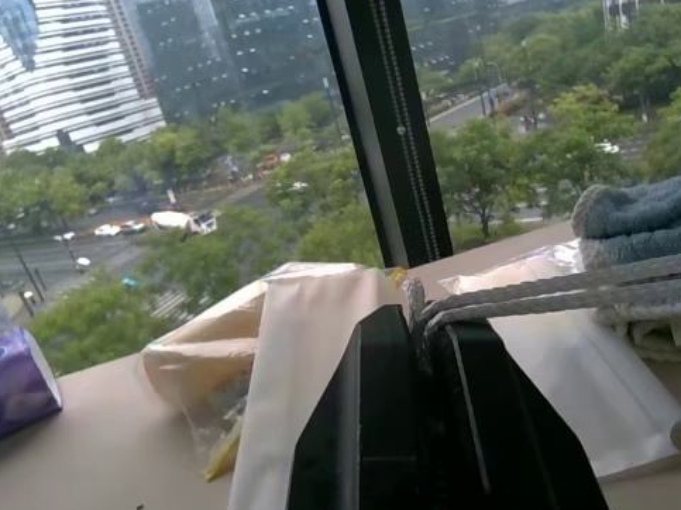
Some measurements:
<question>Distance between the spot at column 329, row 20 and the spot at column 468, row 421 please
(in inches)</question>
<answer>30.6 inches.</answer>
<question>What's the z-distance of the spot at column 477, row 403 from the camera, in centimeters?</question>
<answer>6.5 centimeters.</answer>
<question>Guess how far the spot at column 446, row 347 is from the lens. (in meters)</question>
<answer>0.077 meters.</answer>
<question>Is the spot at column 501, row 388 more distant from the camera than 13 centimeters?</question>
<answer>Nope.</answer>
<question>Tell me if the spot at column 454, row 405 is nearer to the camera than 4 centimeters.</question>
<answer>Nope.</answer>
